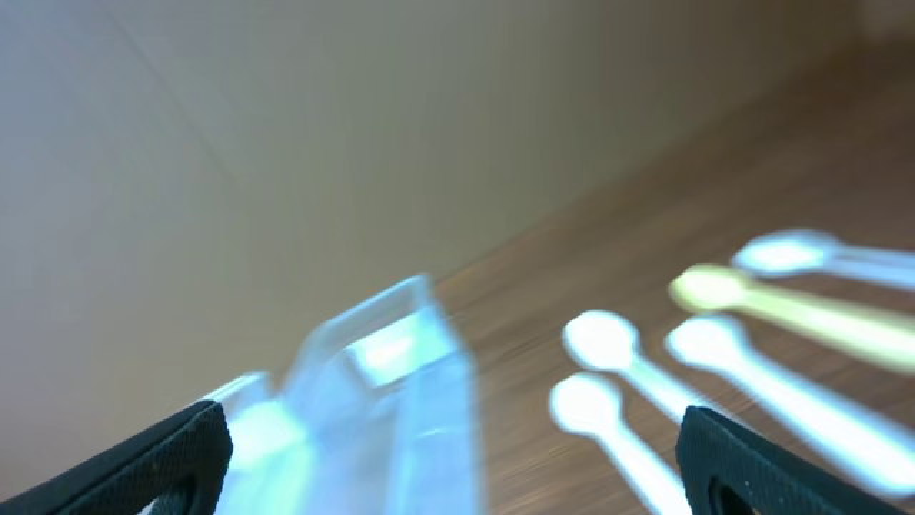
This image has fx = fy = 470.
My fingers vs the spoon @ column 586, row 398: how far apart, left to right?
Right 9.5 cm
What forward distance along the approach axis separates the fingertips from the spoon @ column 586, row 398?
About 18.8 cm
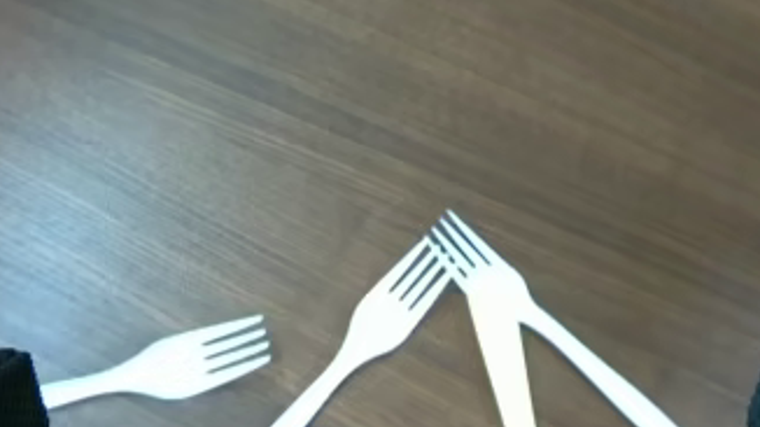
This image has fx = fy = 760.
My fingers vs the angled fork @ column 203, row 358: how far apart, left to right?
Left 9.0 cm
What forward distance along the approach axis separates the fingertips from the long fork @ column 399, row 299?
About 22.2 cm
